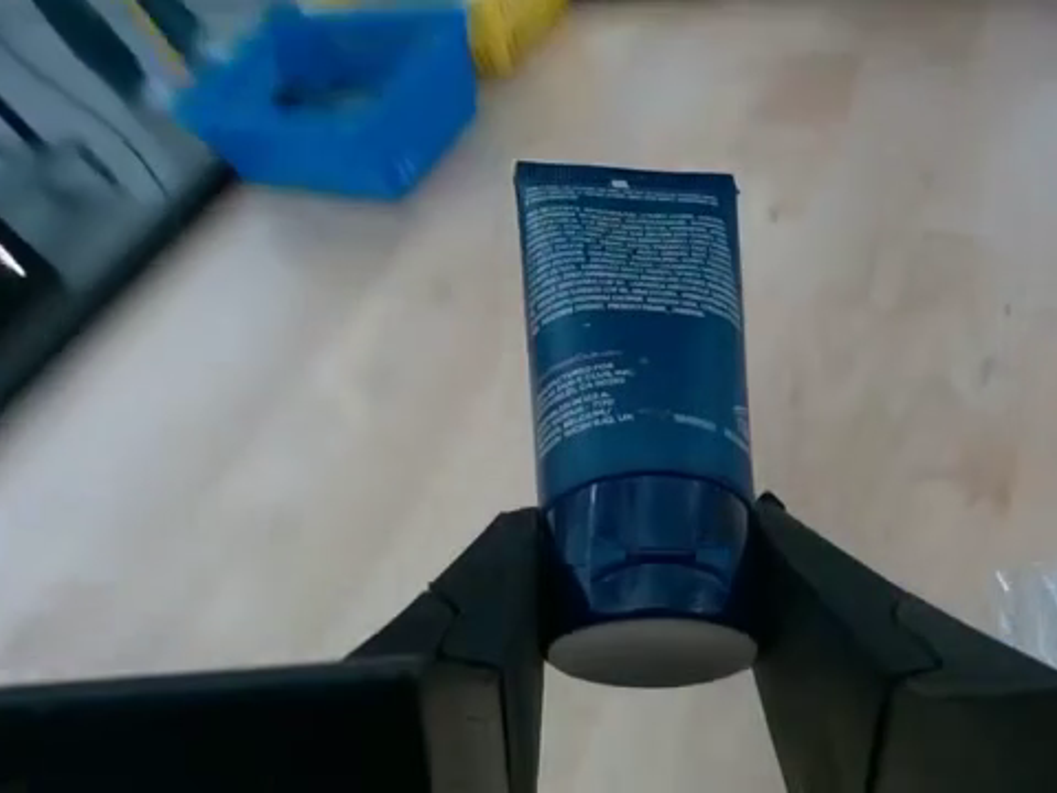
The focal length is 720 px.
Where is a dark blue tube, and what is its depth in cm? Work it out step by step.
Position in the image: (628, 232)
Edges: (534, 401), (745, 390)
Size in pixels = √((745 − 534)² + (401 − 390)²) = 211 px
Real size ≈ 2.9 cm
Depth = focal length × real size ÷ size in pixels = 720 × 2.9 ÷ 211 = 9.9 cm
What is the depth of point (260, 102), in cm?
44.3
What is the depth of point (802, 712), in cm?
7.8
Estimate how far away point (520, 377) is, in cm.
29.0
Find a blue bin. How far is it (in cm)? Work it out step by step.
Position in the image: (368, 62)
Edges: (179, 101), (474, 105)
Size in pixels = √((474 − 179)² + (105 − 101)²) = 295 px
Real size ≈ 16.8 cm
Depth = focal length × real size ÷ size in pixels = 720 × 16.8 ÷ 295 = 41.0 cm
